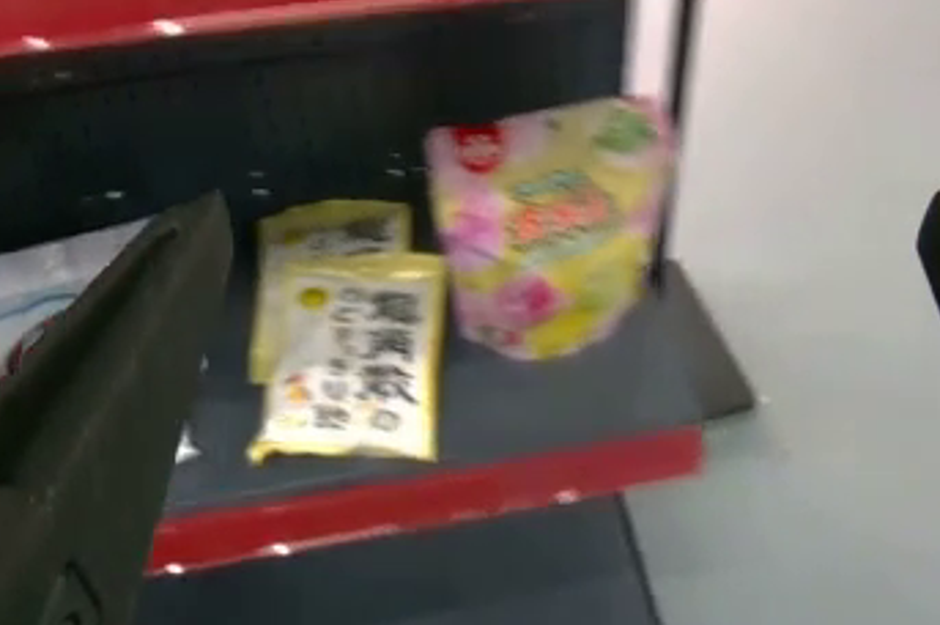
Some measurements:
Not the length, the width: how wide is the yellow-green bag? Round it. Somewhere near 16cm.
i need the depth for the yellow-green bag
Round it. The depth is 65cm.
